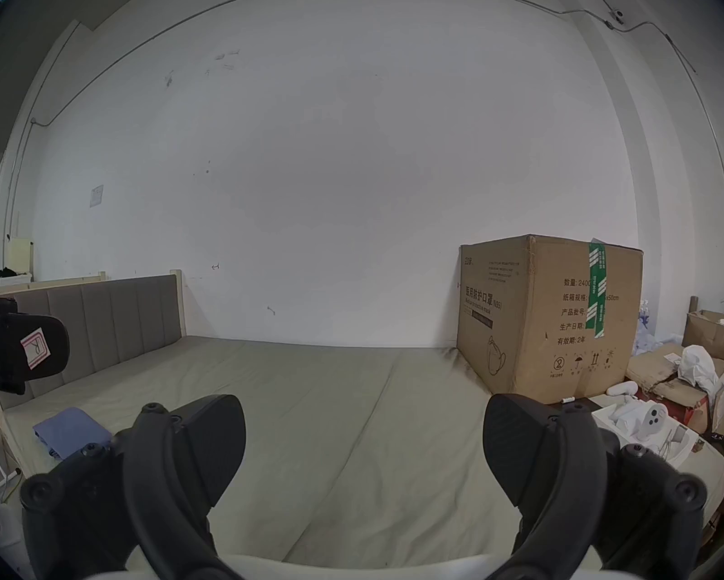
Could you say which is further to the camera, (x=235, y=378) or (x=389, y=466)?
(x=235, y=378)

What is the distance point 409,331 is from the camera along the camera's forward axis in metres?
1.22

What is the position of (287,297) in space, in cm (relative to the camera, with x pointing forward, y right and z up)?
(123.7, -36.6, -3.7)

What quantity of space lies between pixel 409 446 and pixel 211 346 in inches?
41.40

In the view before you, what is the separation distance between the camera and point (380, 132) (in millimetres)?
1126

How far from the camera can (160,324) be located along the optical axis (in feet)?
3.49

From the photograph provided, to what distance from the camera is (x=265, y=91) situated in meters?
1.12

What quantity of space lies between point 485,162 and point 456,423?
1.19 meters

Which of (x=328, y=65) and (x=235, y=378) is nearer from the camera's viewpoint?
(x=235, y=378)

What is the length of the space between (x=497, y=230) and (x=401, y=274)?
540mm

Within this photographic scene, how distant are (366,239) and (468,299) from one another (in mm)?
540

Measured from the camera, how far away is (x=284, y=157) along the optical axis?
45.79 inches

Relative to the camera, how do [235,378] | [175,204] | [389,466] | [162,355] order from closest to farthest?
[389,466]
[235,378]
[162,355]
[175,204]

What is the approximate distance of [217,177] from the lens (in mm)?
1190

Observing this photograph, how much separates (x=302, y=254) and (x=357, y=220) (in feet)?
1.02

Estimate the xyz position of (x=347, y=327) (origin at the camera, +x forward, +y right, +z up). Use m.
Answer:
(1.237, -0.069, -0.182)

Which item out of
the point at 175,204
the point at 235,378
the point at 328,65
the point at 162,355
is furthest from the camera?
the point at 175,204

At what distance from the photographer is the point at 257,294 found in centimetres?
124.4

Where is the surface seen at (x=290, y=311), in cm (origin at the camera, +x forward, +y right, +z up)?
(124.3, -35.4, -10.7)

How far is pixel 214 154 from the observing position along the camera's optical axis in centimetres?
117.6

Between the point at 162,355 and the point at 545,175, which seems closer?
the point at 162,355

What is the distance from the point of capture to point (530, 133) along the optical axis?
106.7 cm

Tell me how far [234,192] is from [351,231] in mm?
673
